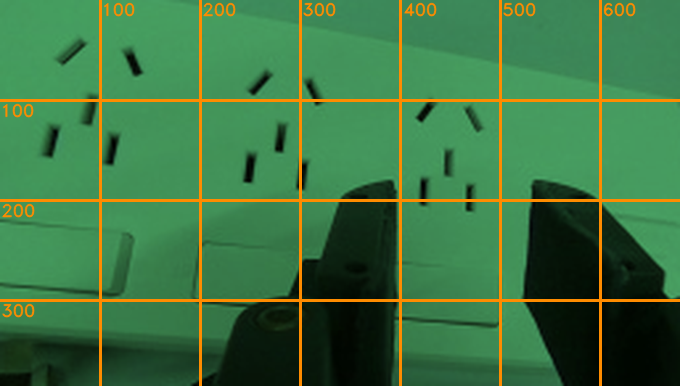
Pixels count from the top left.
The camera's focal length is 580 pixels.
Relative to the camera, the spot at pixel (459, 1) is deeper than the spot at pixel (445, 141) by 4 cm.
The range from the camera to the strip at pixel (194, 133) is 15 cm.
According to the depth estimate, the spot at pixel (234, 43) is 16 cm from the camera.
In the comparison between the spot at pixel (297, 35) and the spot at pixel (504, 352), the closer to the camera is the spot at pixel (504, 352).
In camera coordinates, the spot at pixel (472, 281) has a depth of 14 cm.
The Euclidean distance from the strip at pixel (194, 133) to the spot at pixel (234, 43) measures 3 cm.
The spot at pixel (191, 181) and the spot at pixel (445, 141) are 6 cm apart.
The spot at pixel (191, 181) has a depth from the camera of 14 cm.
